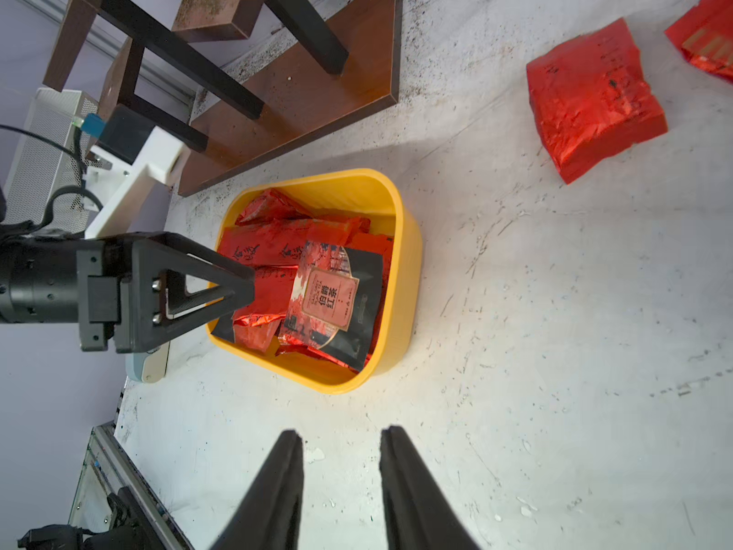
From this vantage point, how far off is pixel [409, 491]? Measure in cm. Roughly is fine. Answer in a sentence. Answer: The distance from the camera to pixel [409, 491] is 7 cm.
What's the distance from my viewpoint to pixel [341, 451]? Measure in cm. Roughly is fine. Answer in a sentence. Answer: Pixel [341, 451] is at a depth of 28 cm.
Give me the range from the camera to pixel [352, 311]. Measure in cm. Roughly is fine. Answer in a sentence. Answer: The range from the camera to pixel [352, 311] is 23 cm.
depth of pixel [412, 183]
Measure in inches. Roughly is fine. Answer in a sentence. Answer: Pixel [412, 183] is at a depth of 12 in.
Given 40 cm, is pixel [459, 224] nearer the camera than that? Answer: yes
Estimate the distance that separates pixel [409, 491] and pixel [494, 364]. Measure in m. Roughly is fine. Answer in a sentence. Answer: In the real scene, pixel [409, 491] and pixel [494, 364] are separated by 0.18 m, point to point.
